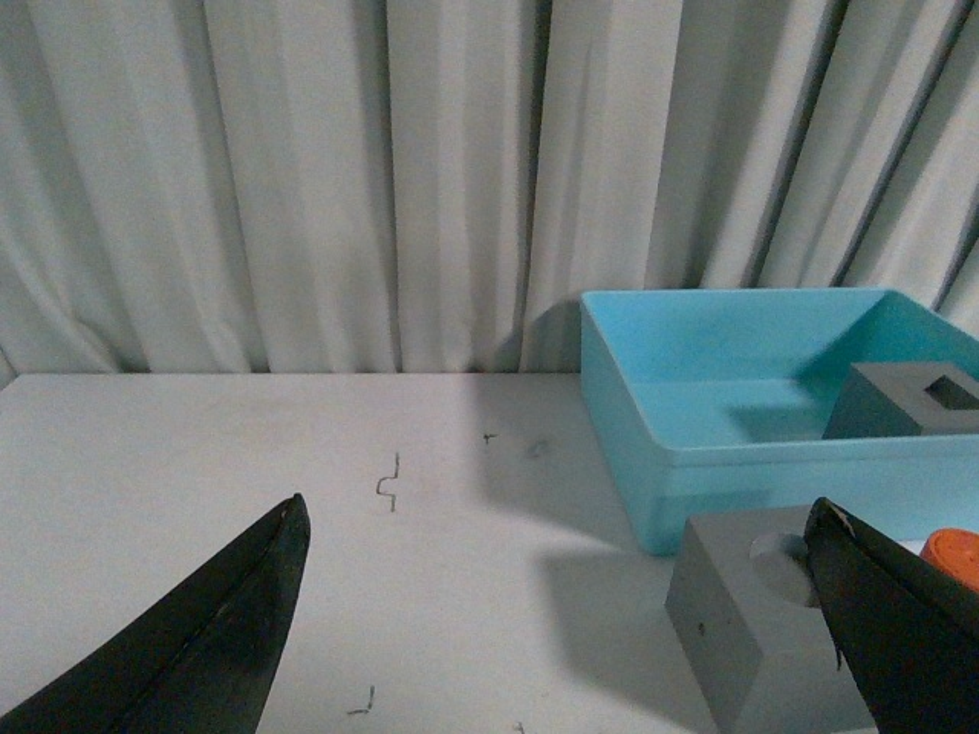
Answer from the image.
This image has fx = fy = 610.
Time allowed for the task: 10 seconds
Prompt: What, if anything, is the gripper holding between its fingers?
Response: The gripper is holding nothing between its fingers.

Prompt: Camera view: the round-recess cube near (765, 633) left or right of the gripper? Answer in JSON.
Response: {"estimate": "right"}

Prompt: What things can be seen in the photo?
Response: There are two grey blocks, a blue bin, a round orange object, a pale tabletop, a light curtain and two dark gripper fingers.

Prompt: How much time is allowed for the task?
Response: The time allowed for the task is 10 seconds.

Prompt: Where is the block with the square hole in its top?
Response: It is inside the blue bin.

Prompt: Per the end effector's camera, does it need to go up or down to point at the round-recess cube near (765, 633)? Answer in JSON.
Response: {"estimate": "down"}

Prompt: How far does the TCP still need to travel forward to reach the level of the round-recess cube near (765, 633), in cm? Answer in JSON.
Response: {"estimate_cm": 10.4}

